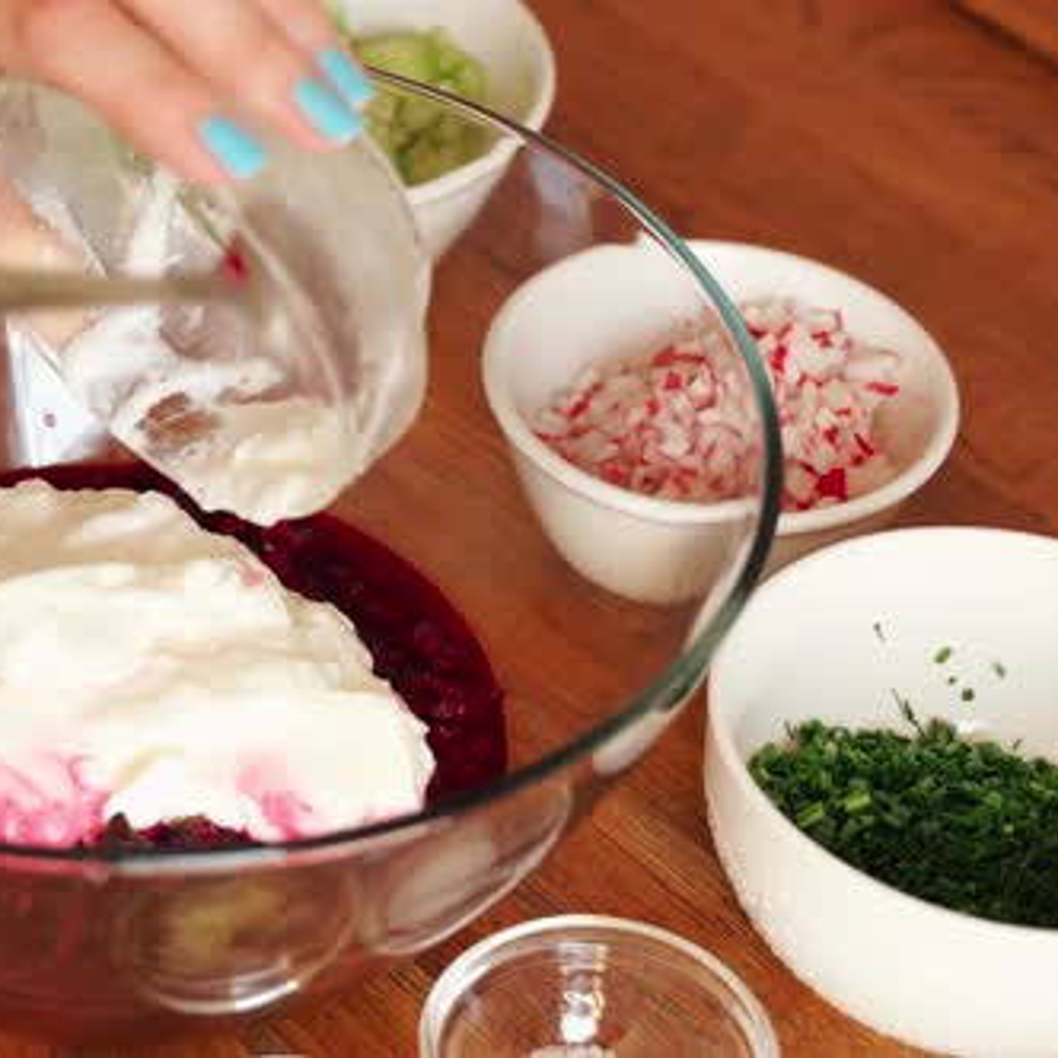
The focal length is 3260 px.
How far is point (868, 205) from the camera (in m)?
0.881
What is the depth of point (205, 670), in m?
0.657
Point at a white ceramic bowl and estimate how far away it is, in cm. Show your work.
Position in the image: (635, 326)
Edge pixels: (489, 396), (954, 422)
Apparent size = sqrt((954 - 489)^2 + (422 - 396)^2) = 466 px
True size: about 11.0 cm
Depth = focal length * true size / apparent size = 3260 * 11.0 / 466 = 77.0 cm
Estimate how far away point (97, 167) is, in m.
0.689
